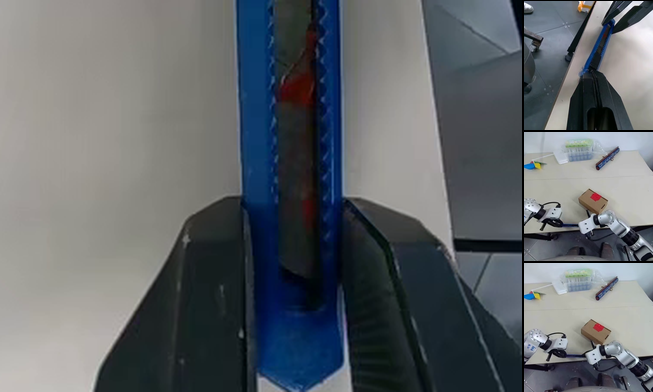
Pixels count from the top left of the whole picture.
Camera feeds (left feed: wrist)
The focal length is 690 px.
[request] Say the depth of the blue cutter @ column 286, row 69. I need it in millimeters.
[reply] Around 94 mm.
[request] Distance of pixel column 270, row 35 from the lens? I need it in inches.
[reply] Around 3.6 in.
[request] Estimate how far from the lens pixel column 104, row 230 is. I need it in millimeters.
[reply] Around 104 mm.
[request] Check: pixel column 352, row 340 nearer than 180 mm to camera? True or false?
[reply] True.
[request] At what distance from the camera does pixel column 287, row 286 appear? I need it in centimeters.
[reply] Around 9.5 cm.
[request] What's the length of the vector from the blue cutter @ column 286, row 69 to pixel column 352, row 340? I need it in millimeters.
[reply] Around 38 mm.
